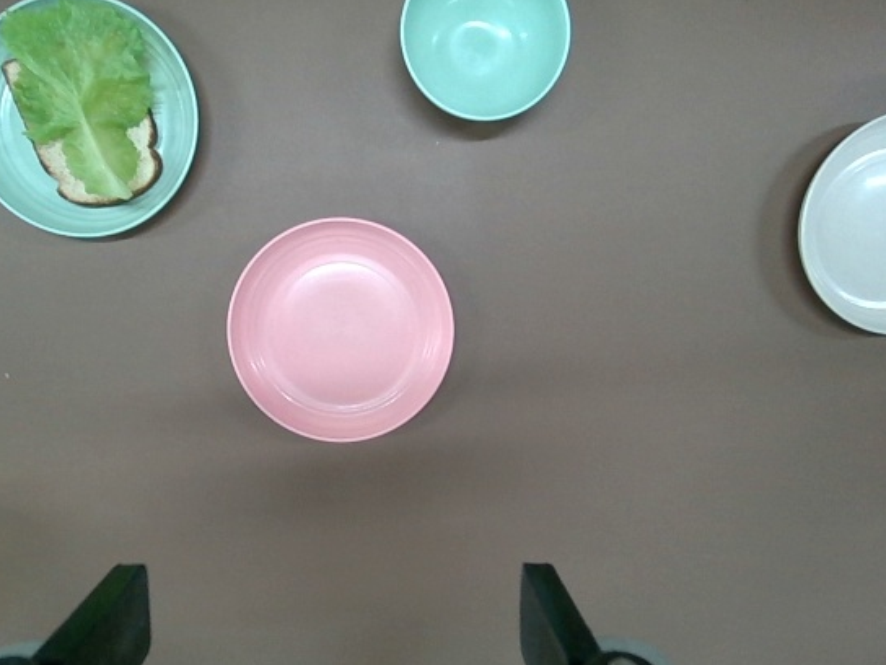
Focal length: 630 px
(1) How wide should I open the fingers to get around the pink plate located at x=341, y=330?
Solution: ~19.7cm.
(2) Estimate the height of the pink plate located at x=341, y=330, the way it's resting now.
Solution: ~1.9cm.
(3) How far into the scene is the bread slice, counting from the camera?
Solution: ~53.9cm.
